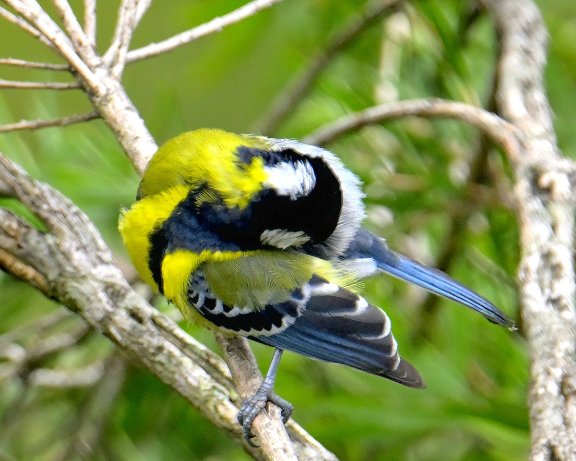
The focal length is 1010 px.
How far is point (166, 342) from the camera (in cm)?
22.0
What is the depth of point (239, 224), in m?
0.254
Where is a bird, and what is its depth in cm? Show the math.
Pixel: (274, 252)
Edges: (145, 175), (513, 327)
Size in the image = sqrt((513 - 145)^2 + (327 - 175)^2) = 398 px
Physical size ≈ 10.3 cm
Depth = focal length * physical size / size in the image = 1010 * 10.3 / 398 = 26.1 cm
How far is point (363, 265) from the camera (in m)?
0.286
